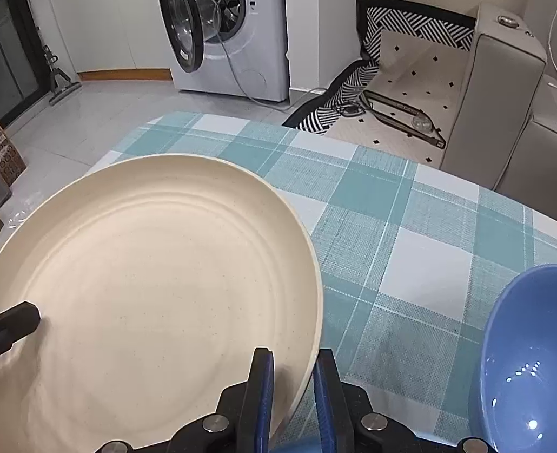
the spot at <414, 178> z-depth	343 millimeters
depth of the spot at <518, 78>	583 millimeters
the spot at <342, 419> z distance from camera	72 millimeters
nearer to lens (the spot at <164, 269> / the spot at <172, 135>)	The spot at <164, 269>
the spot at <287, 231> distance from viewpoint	160 millimeters
